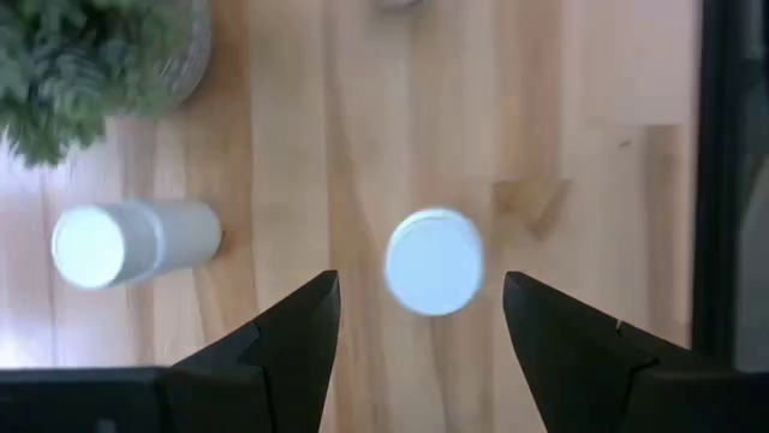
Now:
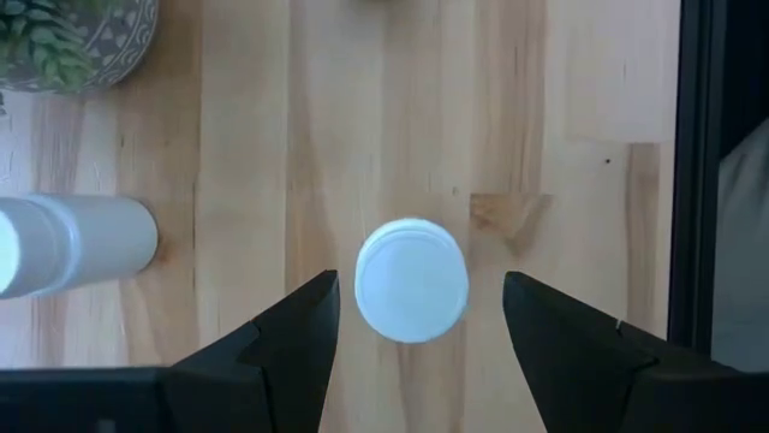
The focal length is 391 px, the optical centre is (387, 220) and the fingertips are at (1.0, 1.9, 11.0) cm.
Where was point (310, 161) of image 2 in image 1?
[346, 159]
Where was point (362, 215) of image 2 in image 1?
[394, 206]
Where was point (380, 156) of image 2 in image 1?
[408, 151]
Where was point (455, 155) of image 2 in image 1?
[477, 147]
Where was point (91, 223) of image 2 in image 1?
[171, 223]
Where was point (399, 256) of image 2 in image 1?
[422, 241]
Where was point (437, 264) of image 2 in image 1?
[456, 249]
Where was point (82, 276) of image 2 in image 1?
[166, 265]
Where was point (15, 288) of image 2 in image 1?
[121, 275]
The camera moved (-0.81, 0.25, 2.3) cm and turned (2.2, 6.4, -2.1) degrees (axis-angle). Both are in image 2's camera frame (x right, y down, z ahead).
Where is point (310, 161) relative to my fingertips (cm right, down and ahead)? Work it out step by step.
Match in image 1: (346, 159)
Lens distortion: small
With the camera's turn undone = (346, 159) rotated by (-2.2, -6.4, 2.1) degrees = (304, 171)
Disparity in y = 171 - 161 = 10 px
Pixels from centre = 171 - 220 = -49 px
Depth = (focal length * move down - pixels from centre * move ahead) / disparity = (391 * 0.25 - (-49) * 2.3) / 10 = (97.75 - (-112.7)) / 10 = 210.45 / 10 = 21.0 cm
Right of the camera = (x - centre x) * depth / focal length = (310 - 387) * 21.0 / 391 = -4.1 cm
Down from the camera = (y - centre y) * depth / focal length = (161 - 220) * 21.0 / 391 = -3.2 cm
Offset = (right, down, depth) - fingertips = (-4.1, -3.2, 21.0) - (1.0, 1.9, 11.0) = (-5.1, -5.1, 10.0) cm
Would closing now pinch that exact spot? no
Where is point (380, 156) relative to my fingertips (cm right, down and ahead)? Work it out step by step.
Match in image 1: (408, 151)
Lens distortion: small
With the camera's turn undone = (408, 151) rotated by (-2.2, -6.4, 2.1) degrees = (367, 166)
Disparity in x = 367 - 380 = -13 px
Pixels from centre = 367 - 387 = -20 px
Depth = (focal length * move right - pixels from centre * move ahead) / disparity = (391 * (-0.81) - (-20) * 2.3) / (-13) = (-316.71 - (-46)) / (-13) = -270.71 / (-13) = 20.8 cm
Right of the camera = (x - centre x) * depth / focal length = (380 - 387) * 20.8 / 391 = -0.4 cm
Down from the camera = (y - centre y) * depth / focal length = (156 - 220) * 20.8 / 391 = -3.4 cm
Offset = (right, down, depth) - fingertips = (-0.4, -3.4, 20.8) - (1.0, 1.9, 11.0) = (-1.4, -5.3, 9.8) cm
Would closing now pinch that exact spot? no
